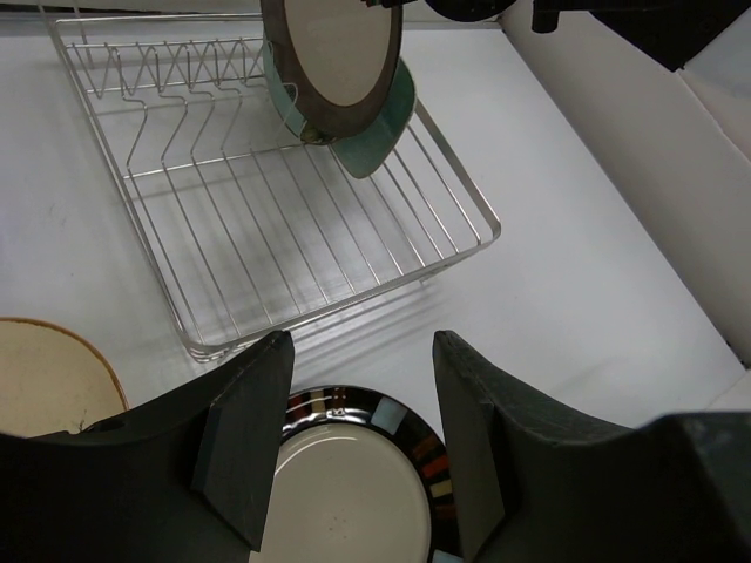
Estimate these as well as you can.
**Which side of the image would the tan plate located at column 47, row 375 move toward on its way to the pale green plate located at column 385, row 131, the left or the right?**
right

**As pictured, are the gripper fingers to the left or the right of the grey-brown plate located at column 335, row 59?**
right

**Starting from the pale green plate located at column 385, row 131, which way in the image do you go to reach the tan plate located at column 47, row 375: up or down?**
down

